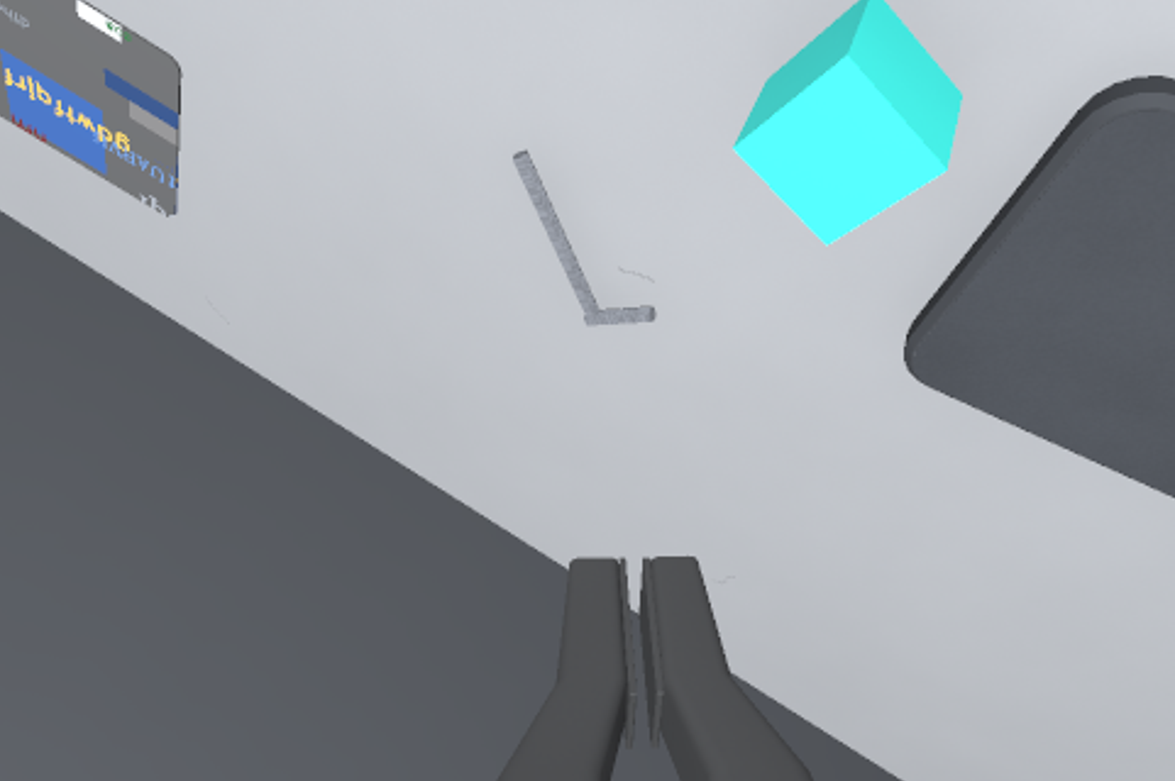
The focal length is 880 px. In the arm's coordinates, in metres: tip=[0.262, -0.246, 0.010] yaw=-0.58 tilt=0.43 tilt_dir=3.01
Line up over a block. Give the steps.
Block: pixel (853, 120)
Going straight down, the gripper lands at: (759, 267)
Offset right in the picture ≈ 0.011 m
Offset up in the picture ≈ 0.049 m
Picture right, in the arm's axes = (cos(yaw), sin(yaw)) = (cos(-0.58), sin(-0.58)) = (0.836, -0.548)
Picture up, in the arm's axes = (-sin(yaw), cos(yaw)) = (0.548, 0.836)
Move = offset right × picture right + offset up × picture up = 0.011 × (0.836, -0.548) + 0.049 × (0.548, 0.836) = (0.036, 0.035) m
Target = tip + move = (0.262, -0.246) + (0.036, 0.035) = (0.298, -0.211) m
Distance to move = √(0.036² + 0.035²) = 0.050 m
Lined up already (within 0.02 m)? 0.050 ≥ 0.02, so no
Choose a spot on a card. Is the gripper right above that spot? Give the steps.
Card: pixel (47, 74)
Going straight down, the gripper lands at: (759, 267)
Offset right in the picture ≈ -0.177 m
Offset up in the picture ≈ 0.004 m
Picture right, in the arm's axes = (cos(yaw), sin(yaw)) = (cos(-0.58), sin(-0.58)) = (0.836, -0.548)
Picture up, in the arm's axes = (-sin(yaw), cos(yaw)) = (0.548, 0.836)
Move = offset right × picture right + offset up × picture up = -0.177 × (0.836, -0.548) + 0.004 × (0.548, 0.836) = (-0.146, 0.100) m
Target = tip + move = (0.262, -0.246) + (-0.146, 0.100) = (0.116, -0.146) m
Distance to move = √((-0.146)² + 0.100²) = 0.177 m
Lined up (within 0.02 m)? 0.177 ≥ 0.02, so no
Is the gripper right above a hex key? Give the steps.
Hex key: pixel (570, 257)
Going straight down, the gripper lands at: (759, 267)
Offset right in the picture ≈ -0.041 m
Offset up in the picture ≈ -0.008 m
Picture right, in the arm's axes = (cos(yaw), sin(yaw)) = (cos(-0.58), sin(-0.58)) = (0.836, -0.548)
Picture up, in the arm's axes = (-sin(yaw), cos(yaw)) = (0.548, 0.836)
Move = offset right × picture right + offset up × picture up = -0.041 × (0.836, -0.548) + (-0.008) × (0.548, 0.836) = (-0.039, 0.016) m
Target = tip + move = (0.262, -0.246) + (-0.039, 0.016) = (0.223, -0.230) m
Distance to move = √((-0.039)² + 0.016²) = 0.042 m
Lined up (within 0.02 m)? 0.042 ≥ 0.02, so no
